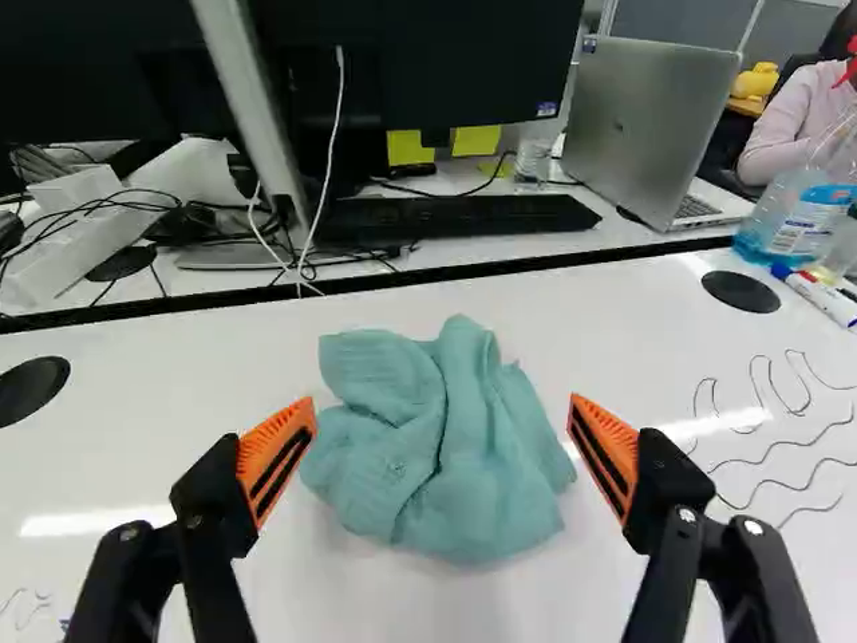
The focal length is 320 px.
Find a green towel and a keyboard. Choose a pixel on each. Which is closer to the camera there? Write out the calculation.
Green towel: pixel (442, 461), depth ≈ 22.9 cm
Keyboard: pixel (364, 221), depth ≈ 46.4 cm
Compare the depths: 22.9 < 46.4
Closer: green towel
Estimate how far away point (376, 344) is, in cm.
27.5
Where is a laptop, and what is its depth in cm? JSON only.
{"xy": [647, 99], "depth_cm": 45.9}
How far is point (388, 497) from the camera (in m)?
0.212
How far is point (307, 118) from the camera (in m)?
0.403
